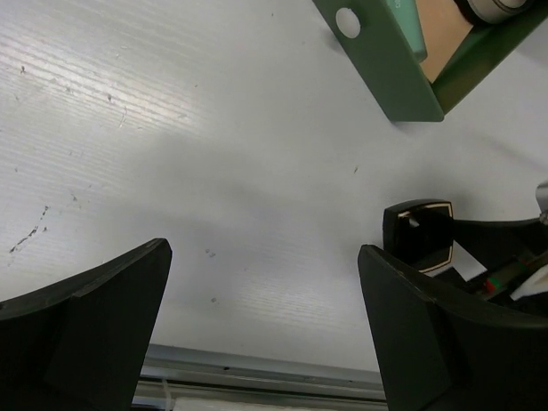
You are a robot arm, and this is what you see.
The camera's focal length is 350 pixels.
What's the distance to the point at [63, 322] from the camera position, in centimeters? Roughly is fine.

Looks like 8 centimeters.

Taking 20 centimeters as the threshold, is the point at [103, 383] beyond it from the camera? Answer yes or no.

No.

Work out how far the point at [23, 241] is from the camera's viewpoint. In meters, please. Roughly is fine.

That's 0.23 meters.

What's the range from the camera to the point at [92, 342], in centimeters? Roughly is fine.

The camera is 9 centimeters from the point at [92, 342].

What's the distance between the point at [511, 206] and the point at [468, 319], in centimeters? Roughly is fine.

That's roughly 37 centimeters.

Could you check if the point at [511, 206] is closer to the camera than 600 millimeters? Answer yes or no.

Yes.

